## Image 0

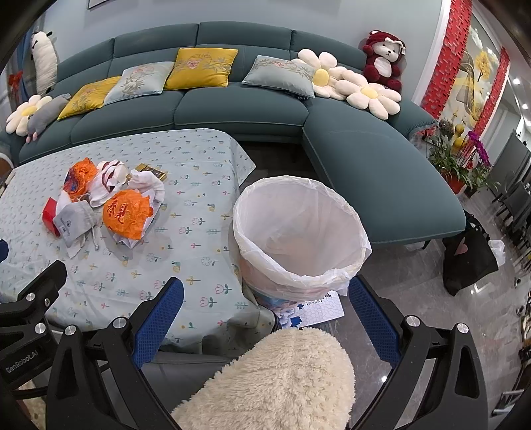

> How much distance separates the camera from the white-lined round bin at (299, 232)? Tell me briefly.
It's about 51.5 cm away.
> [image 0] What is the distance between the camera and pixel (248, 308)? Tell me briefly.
The depth is 29.0 cm.
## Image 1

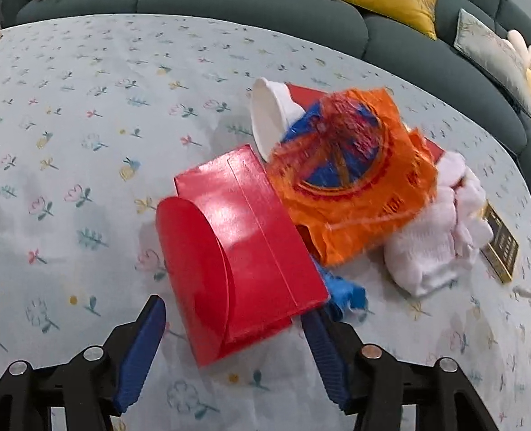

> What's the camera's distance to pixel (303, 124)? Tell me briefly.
15.1 cm from the camera.
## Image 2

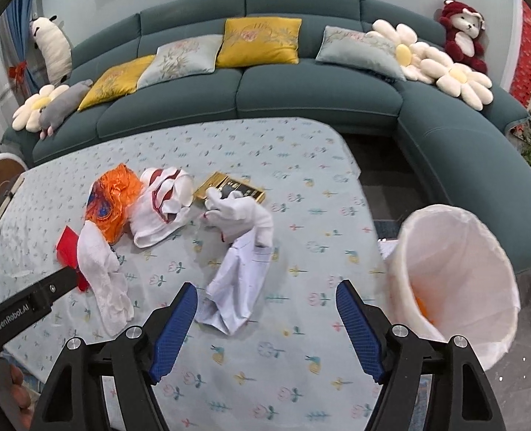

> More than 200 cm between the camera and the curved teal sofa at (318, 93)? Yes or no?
no
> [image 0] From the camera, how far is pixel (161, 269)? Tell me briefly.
Roughly 28.5 cm.
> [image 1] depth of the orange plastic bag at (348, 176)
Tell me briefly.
The camera is 15.6 cm from the orange plastic bag at (348, 176).
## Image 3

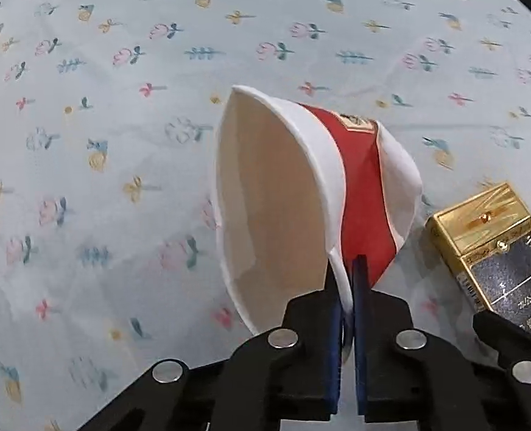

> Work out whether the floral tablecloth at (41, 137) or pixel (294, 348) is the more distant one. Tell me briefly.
Probably the floral tablecloth at (41, 137).
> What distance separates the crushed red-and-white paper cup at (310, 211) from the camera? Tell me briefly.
About 12.5 cm from the camera.
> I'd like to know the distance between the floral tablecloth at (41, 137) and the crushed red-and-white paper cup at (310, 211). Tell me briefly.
The distance is about 17.3 cm.
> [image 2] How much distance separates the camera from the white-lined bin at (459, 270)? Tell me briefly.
Around 29.9 cm.
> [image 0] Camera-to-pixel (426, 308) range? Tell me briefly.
Approximately 75.2 cm.
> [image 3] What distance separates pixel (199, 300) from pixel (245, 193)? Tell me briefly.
They're about 5.8 cm apart.
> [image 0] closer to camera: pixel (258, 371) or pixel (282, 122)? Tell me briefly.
Pixel (258, 371) is closer to the camera.
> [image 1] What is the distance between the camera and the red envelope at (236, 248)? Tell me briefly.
The camera is 11.3 cm from the red envelope at (236, 248).
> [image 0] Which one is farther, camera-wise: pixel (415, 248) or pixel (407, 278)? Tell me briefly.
Probably pixel (415, 248).
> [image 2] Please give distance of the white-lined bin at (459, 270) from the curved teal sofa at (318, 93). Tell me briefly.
Around 75.0 cm, point to point.
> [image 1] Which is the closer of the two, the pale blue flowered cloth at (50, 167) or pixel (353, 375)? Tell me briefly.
That would be pixel (353, 375).
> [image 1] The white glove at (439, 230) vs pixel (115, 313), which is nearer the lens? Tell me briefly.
Pixel (115, 313), it seems.
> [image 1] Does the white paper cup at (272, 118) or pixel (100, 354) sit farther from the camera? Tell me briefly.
That would be the white paper cup at (272, 118).
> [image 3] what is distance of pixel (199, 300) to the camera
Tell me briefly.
The depth is 16.6 cm.
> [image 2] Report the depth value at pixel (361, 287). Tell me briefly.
It's about 23.2 cm away.
